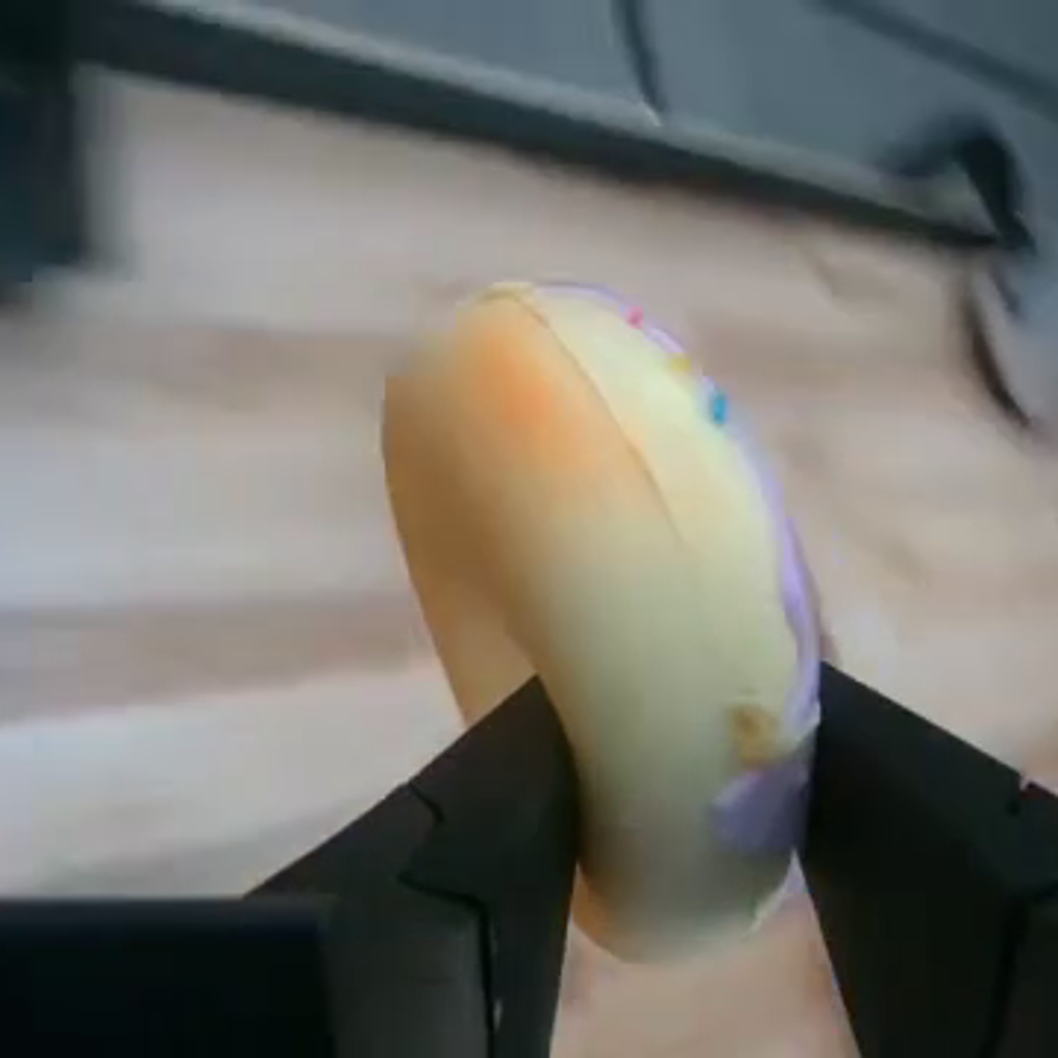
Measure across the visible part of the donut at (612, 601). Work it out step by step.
Real span ~ 6.9 cm
Opposite edges: (496, 285), (746, 926)
Span in pixels = sqrt((746 - 496)**2 + (926 - 285)**2) = 688 px
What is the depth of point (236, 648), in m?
0.308
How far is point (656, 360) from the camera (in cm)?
9.2
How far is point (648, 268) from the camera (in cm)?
47.7
